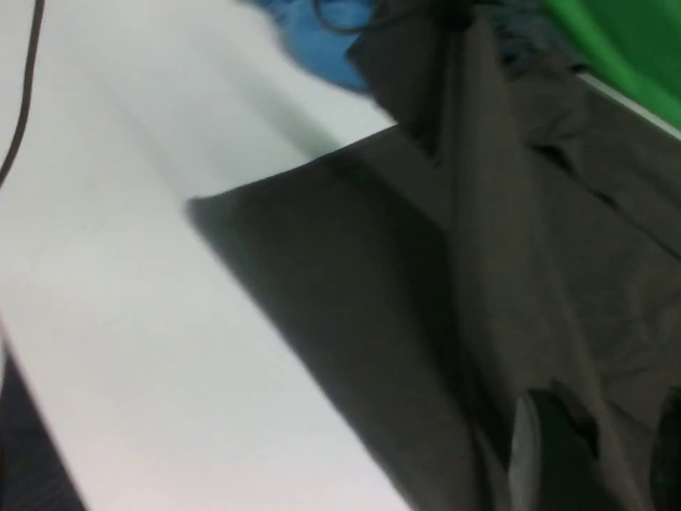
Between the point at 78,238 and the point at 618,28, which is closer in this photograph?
the point at 78,238

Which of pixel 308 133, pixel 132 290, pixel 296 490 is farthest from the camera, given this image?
pixel 308 133

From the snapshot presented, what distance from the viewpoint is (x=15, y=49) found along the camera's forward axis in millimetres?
777

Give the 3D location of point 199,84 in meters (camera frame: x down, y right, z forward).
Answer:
(-0.194, -0.159, 0.744)

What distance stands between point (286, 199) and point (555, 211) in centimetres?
26.4

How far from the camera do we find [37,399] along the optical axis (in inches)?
18.81

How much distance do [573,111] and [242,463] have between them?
54.0 cm

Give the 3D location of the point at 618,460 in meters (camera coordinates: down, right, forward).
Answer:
(0.147, 0.199, 0.453)

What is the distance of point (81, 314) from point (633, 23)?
25.83 inches

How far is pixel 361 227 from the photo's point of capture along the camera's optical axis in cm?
60.3

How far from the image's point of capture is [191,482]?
0.439 m

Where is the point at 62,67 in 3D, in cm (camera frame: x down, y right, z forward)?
(-21.3, -31.5, 75.5)

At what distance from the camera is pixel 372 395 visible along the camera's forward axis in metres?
0.485

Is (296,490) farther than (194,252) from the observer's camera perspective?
No

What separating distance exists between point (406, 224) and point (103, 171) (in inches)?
11.76

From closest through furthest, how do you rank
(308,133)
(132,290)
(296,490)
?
(296,490) → (132,290) → (308,133)

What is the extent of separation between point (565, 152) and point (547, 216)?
0.339 ft

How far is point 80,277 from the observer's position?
553 mm

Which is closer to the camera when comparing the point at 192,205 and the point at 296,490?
the point at 296,490

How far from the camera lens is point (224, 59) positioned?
2.562 ft

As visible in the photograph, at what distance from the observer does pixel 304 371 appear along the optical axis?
0.499 metres

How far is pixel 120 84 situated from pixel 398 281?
405mm

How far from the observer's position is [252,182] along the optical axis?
2.099 feet
